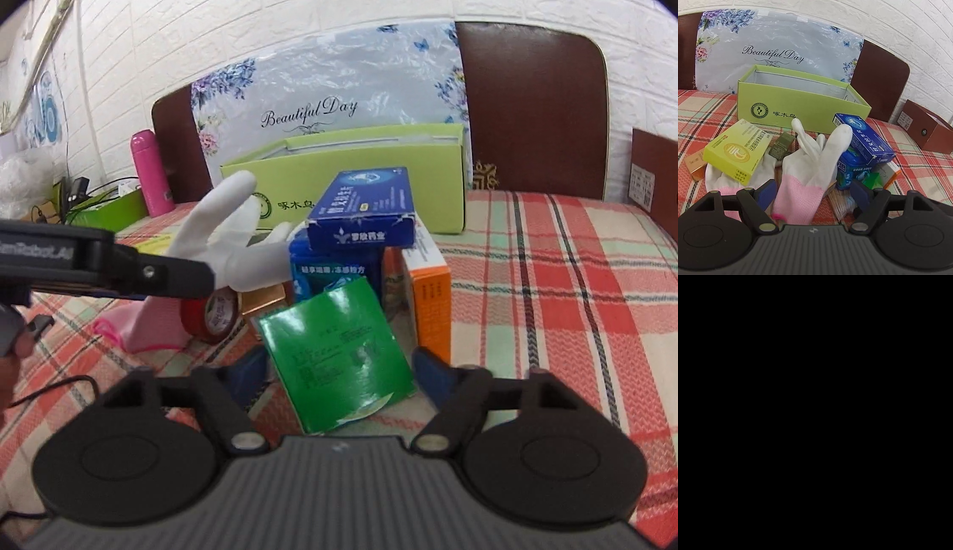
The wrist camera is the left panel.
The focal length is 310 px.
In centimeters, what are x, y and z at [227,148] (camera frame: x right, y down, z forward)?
(-20.8, -23.3, 52.8)

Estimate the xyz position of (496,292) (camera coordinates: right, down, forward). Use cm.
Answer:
(11.7, 1.4, 21.6)

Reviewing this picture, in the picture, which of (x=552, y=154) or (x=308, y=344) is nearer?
(x=308, y=344)

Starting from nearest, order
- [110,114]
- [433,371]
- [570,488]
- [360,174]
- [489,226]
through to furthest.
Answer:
[570,488] → [433,371] → [360,174] → [489,226] → [110,114]

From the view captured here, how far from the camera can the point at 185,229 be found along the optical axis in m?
0.169

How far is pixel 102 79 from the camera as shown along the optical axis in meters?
0.578

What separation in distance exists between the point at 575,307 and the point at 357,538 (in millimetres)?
223

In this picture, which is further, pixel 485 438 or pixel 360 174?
pixel 360 174

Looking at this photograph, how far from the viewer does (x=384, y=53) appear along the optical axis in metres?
0.353

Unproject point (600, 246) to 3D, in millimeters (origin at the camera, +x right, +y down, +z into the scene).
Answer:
(254, -27, 227)

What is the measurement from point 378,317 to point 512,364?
9.2cm

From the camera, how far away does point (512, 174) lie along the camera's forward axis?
0.374m

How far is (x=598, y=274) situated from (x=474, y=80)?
28.8 centimetres

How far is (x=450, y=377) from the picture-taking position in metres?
0.093

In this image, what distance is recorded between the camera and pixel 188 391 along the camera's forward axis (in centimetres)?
7.8

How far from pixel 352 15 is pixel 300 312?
45.8 centimetres

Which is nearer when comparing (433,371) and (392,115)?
(433,371)

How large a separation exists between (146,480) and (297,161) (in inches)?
12.21

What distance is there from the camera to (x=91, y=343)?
9.09 inches

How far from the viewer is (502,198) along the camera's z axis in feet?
1.138

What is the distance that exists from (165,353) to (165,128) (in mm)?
582

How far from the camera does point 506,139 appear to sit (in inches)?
13.91

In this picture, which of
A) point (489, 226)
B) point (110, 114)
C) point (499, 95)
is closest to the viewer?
point (489, 226)
